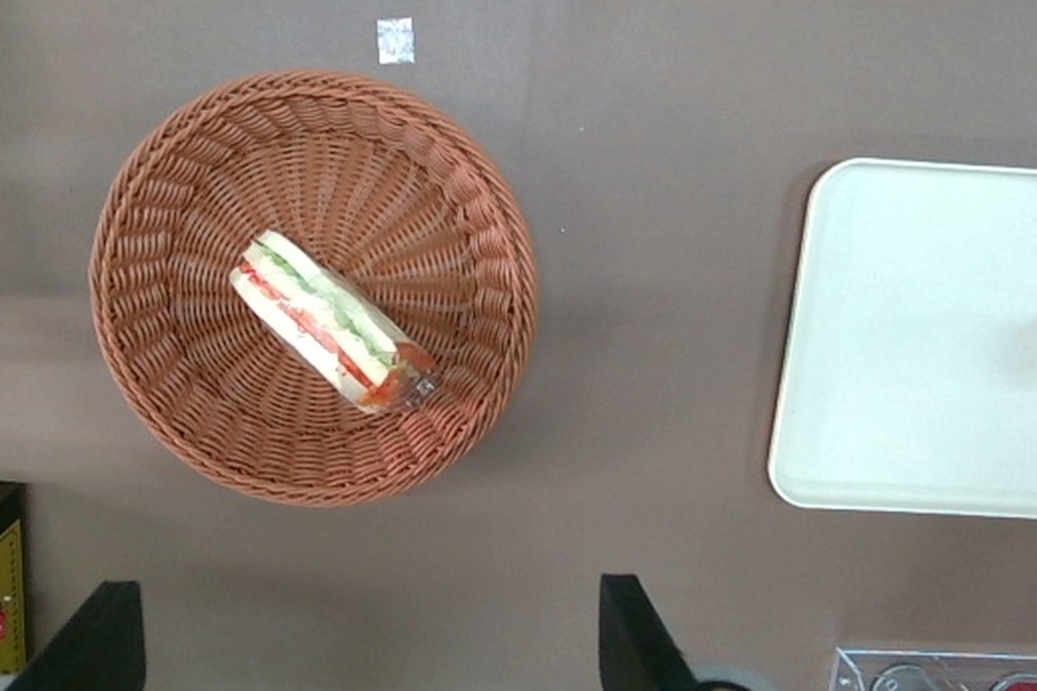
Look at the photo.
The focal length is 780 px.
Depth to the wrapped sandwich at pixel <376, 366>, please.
18.1 inches
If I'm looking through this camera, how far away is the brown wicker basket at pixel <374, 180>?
21.3 inches
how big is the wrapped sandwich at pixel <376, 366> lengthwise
6.4 inches
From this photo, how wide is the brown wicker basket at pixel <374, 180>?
11.5 inches
